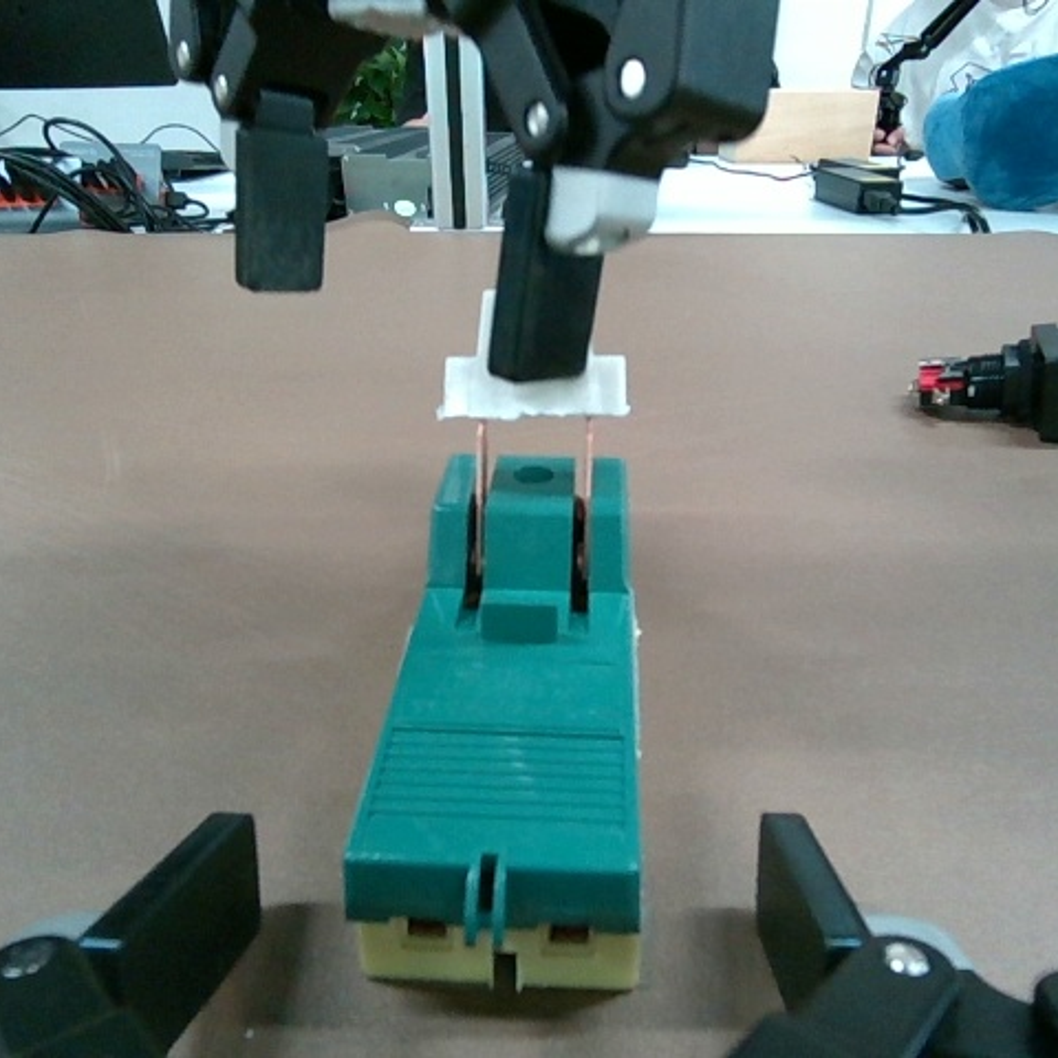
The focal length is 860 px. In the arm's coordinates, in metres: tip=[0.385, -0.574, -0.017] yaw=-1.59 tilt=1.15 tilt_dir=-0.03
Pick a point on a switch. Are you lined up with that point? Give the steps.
Switch: pixel (497, 748)
Going straight down, the gripper lands at: (504, 861)
Error right in the picture ~ 0.000 m
Error up in the picture ~ -0.008 m, after correcting for the viewing angle (in raw pixels, the point is above the landing spot)
Picture right, in the arm's axes = (cos(yaw), sin(yaw)) = (cos(-1.59), sin(-1.59)) = (-0.019, -1.000)
Picture up, in the arm's axes = (-sin(yaw), cos(yaw)) = (1.000, -0.019)
Move = error right * picture right + error up * picture up = 0.000 * (-0.019, -1.000) + (-0.008) * (1.000, -0.019) = (-0.008, 0.000) m
Target = tip + move = (0.385, -0.574) + (-0.008, 0.000) = (0.377, -0.574) m
Distance to move = sqrt((-0.008)**2 + 0.000**2) = 0.008 m
Lined up (within 0.02 m)? 0.008 < 0.02, so yes
